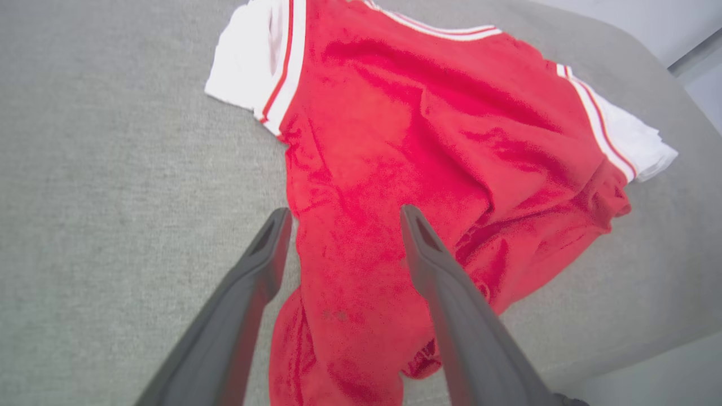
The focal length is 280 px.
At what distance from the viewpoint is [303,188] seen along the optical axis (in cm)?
18.0

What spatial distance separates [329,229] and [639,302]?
27.3cm

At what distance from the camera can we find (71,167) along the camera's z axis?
16.1cm

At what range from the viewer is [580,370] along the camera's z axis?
195 millimetres

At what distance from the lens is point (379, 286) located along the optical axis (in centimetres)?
15.8

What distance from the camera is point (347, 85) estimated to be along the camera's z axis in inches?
8.83

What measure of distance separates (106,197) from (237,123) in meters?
0.090

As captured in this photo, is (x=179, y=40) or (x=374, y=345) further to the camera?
(x=179, y=40)

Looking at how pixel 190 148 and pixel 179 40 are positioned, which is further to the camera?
pixel 179 40

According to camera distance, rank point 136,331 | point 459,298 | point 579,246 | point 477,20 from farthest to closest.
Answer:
point 477,20 > point 579,246 > point 136,331 > point 459,298

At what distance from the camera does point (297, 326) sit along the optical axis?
149mm

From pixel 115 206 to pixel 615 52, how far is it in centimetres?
62.3

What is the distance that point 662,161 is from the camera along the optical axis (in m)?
0.243

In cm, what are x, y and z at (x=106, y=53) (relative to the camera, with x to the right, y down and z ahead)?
(-19.0, -10.7, 19.9)

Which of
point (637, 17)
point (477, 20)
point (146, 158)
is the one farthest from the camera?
point (637, 17)

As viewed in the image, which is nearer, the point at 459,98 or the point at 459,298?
the point at 459,298

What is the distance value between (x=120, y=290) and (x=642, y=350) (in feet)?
1.243

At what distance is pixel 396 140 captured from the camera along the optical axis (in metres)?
0.204

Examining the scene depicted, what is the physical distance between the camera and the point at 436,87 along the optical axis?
0.241m

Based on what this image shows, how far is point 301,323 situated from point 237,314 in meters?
0.097

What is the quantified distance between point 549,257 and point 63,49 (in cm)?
39.3

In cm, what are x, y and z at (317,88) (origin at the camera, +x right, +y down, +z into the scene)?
(-3.2, -8.3, 21.5)

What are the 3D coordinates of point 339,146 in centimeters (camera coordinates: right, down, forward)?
(-1.4, -3.4, 19.5)
